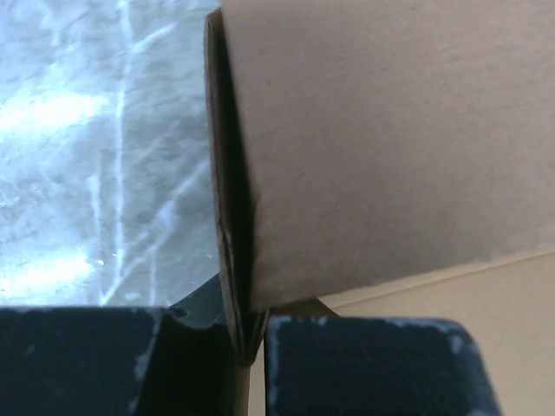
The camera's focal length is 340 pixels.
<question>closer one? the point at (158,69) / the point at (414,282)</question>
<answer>The point at (158,69).</answer>
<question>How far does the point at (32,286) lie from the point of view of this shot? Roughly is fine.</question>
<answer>189 mm.</answer>
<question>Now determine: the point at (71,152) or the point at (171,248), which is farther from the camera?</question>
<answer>The point at (171,248).</answer>
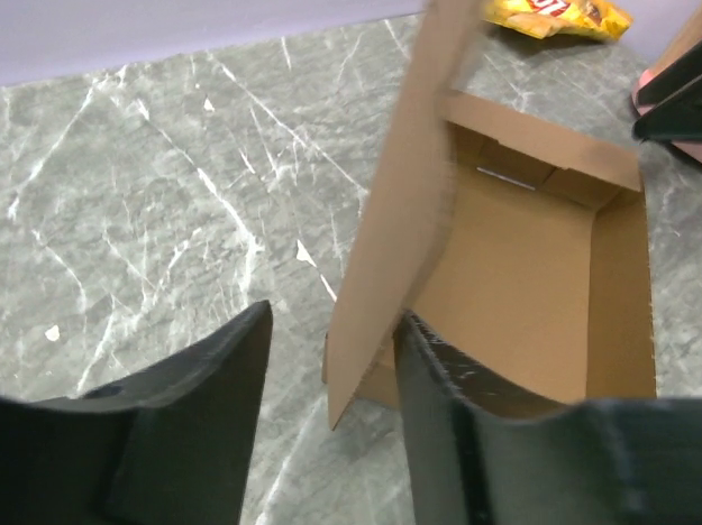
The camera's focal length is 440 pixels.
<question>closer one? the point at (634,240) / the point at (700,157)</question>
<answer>The point at (634,240).</answer>
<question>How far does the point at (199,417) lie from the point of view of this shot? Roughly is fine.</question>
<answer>83 mm.</answer>
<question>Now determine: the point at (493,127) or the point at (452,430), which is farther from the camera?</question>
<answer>The point at (493,127).</answer>
